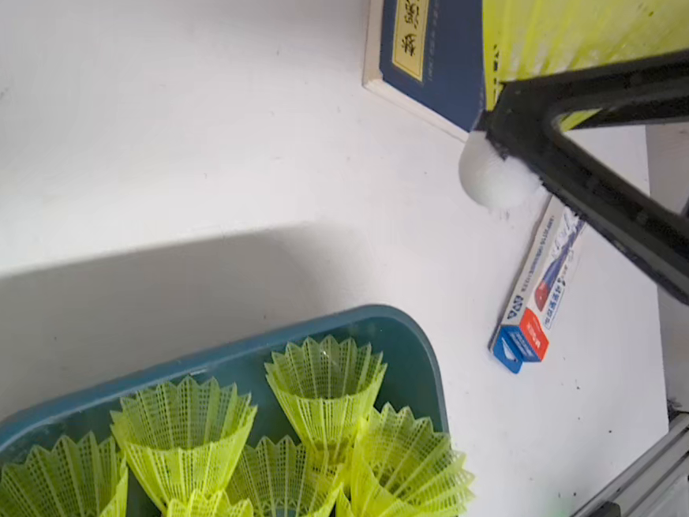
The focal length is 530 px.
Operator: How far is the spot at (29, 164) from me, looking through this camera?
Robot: approximately 21.6 centimeters
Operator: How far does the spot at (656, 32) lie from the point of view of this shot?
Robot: approximately 16.6 centimeters
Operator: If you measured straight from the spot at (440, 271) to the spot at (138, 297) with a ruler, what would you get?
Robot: approximately 22.9 centimeters
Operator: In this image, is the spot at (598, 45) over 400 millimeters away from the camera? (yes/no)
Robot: no
